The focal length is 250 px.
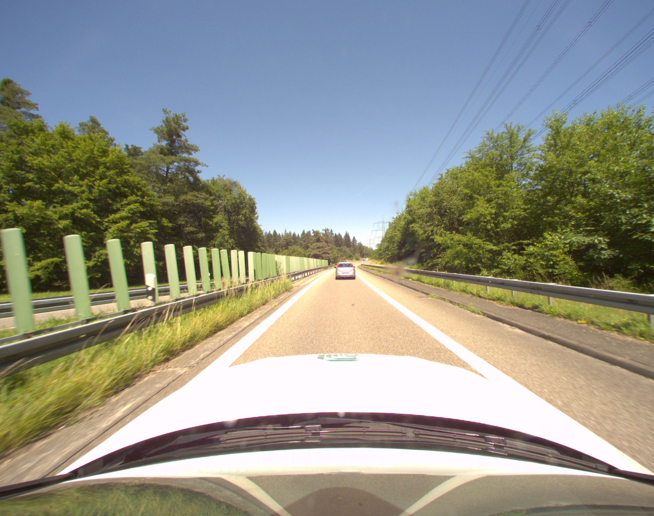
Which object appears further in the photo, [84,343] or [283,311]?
[283,311]

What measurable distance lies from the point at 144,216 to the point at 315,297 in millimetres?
27082

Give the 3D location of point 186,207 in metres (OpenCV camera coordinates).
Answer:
(-17.71, -6.32, 32.59)

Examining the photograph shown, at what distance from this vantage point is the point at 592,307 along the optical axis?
572 cm

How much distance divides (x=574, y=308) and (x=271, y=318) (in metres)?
7.09

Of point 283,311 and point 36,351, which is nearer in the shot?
point 36,351

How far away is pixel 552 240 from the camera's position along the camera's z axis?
11.4 meters

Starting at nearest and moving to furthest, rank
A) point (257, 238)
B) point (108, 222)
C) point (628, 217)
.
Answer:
point (628, 217) < point (108, 222) < point (257, 238)

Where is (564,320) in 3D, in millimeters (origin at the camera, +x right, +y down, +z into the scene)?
(5029, 1299, 5230)

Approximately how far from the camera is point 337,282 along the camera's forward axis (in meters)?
18.3

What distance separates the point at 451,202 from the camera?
22088 mm

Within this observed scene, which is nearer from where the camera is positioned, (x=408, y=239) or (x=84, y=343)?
(x=84, y=343)

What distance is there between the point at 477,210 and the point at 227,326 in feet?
45.0

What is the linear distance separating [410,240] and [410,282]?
25739 mm

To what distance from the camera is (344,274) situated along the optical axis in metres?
19.9

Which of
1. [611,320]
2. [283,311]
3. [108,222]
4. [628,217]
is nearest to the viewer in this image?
[611,320]

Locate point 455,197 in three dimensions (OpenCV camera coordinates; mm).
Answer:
(11082, -5136, 21602)

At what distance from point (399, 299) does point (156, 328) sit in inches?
311

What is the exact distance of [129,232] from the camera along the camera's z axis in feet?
80.8

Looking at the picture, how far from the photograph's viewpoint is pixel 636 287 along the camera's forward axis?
8.74 m

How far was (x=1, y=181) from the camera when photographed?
67.3ft

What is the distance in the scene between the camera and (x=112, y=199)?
85.1ft

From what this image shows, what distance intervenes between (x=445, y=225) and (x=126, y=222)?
1155 inches
